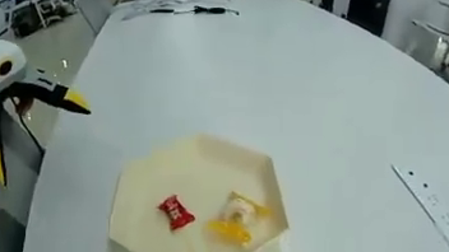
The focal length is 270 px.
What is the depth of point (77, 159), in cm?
37.5
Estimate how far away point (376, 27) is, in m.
2.302
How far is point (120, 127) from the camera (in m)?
0.440
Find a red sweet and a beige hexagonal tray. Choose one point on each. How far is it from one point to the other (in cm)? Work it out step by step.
Red sweet: at (176, 211), depth: about 30.7 cm
Beige hexagonal tray: at (198, 169), depth: about 37.5 cm
Gap across the image: about 5.0 cm
Depth gap = 37.5 - 30.7 = 6.8 cm
Total distance = sqrt(gap across the image^2 + depth gap^2) = sqrt(5.0^2 + 6.8^2) = 8.4 cm
